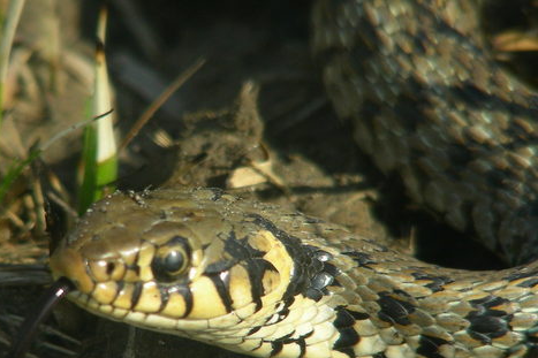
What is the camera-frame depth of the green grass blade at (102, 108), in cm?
125.5
